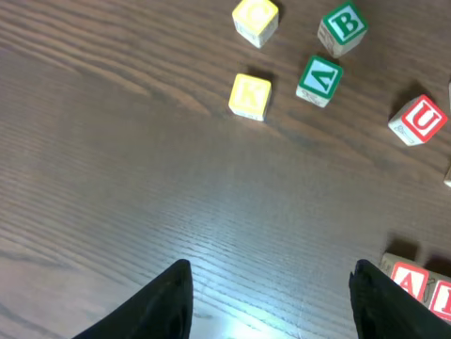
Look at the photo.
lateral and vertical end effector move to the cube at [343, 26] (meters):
0.063 right and 0.067 up
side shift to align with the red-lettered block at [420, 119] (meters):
0.127 right
